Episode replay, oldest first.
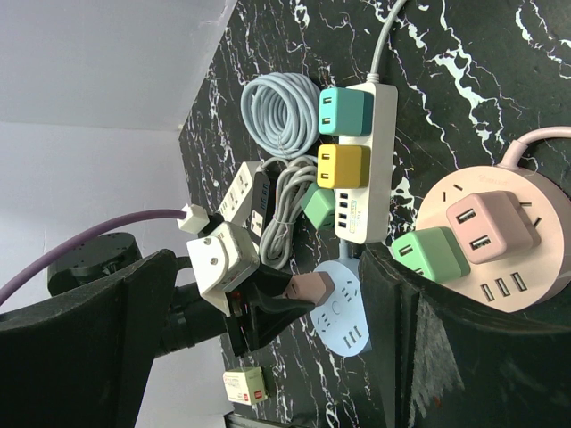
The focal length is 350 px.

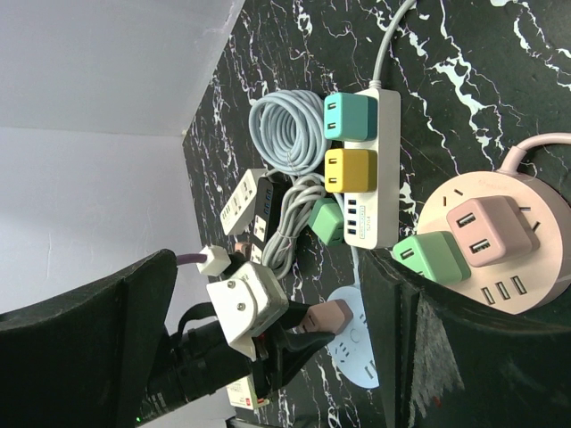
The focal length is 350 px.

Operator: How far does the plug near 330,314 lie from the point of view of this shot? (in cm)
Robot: 36.8
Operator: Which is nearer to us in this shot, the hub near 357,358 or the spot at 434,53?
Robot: spot at 434,53
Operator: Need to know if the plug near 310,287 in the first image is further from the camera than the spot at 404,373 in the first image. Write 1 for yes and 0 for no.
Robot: 1
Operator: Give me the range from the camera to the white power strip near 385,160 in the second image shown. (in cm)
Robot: 34.0
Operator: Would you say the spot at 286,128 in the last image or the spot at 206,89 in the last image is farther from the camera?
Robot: spot at 206,89 in the last image
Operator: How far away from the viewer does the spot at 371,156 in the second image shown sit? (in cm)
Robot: 33.0
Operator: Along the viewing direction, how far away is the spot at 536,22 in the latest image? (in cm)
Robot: 24.4
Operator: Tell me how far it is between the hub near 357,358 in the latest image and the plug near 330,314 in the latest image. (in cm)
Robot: 5.8
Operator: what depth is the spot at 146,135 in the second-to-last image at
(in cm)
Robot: 94.0
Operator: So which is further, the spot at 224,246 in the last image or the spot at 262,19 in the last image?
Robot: spot at 224,246 in the last image
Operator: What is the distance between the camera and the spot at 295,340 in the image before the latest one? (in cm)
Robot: 52.6
